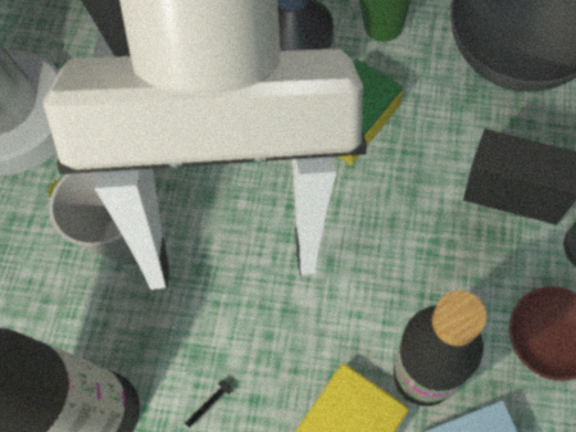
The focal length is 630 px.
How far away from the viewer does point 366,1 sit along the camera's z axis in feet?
2.179

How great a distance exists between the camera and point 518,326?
0.573 metres

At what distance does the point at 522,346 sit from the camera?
1.857ft

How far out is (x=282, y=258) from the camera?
635 millimetres

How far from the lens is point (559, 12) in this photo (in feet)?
2.253

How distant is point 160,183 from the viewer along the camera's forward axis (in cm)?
68.1

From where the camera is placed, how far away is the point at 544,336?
1.874ft

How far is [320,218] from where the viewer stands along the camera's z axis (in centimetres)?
29.0
